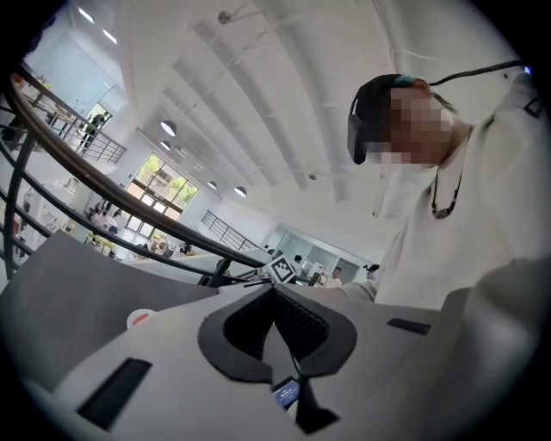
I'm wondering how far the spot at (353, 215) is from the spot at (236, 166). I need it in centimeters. about 405.7 cm
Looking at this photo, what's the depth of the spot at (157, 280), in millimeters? about 436 mm
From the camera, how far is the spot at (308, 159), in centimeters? about 284.7 cm
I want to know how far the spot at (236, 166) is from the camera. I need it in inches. about 172.8 in
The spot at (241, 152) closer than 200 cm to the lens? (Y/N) N
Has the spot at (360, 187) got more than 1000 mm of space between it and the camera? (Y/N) Y
